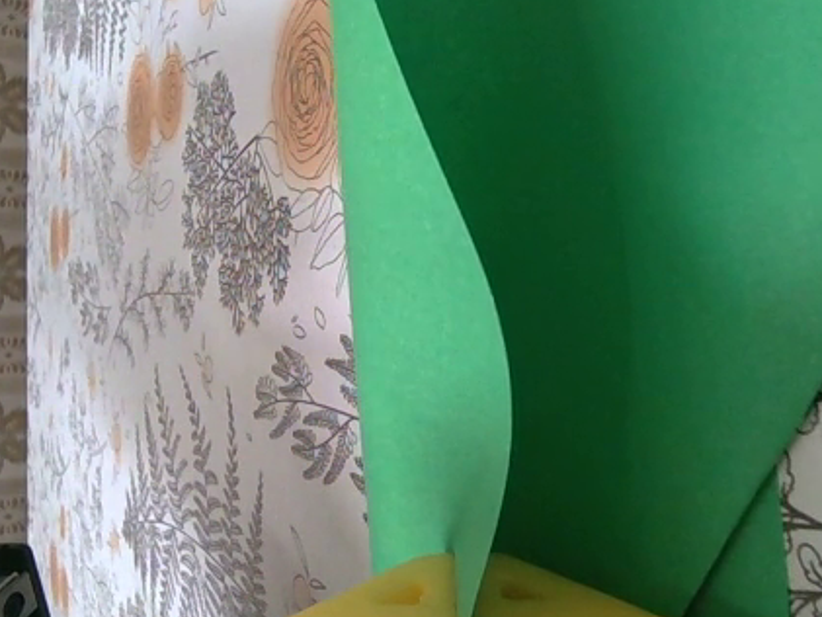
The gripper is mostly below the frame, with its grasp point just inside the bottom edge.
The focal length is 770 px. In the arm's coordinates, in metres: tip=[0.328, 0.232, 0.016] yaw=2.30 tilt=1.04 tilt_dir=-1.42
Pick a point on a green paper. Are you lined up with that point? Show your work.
Green paper: pixel (701, 63)
Going straight down, the gripper lands at: (523, 577)
Offset right in the image ≈ 0.034 m
Offset up in the image ≈ 0.056 m
Image right, in the arm's axes = (cos(yaw), sin(yaw)) = (cos(2.30), sin(2.30)) = (-0.666, 0.746)
Image up, in the arm's axes = (-sin(yaw), cos(yaw)) = (-0.746, -0.666)
Move = offset right × image right + offset up × image up = 0.034 × (-0.666, 0.746) + 0.056 × (-0.746, -0.666) = (-0.064, -0.012) m
Goal = tip + move = (0.328, 0.232) + (-0.064, -0.012) = (0.264, 0.220) m
Length of the move = √((-0.064)² + (-0.012)²) = 0.065 m
Lined up (within 0.02 m)? 0.065 ≥ 0.02, so no
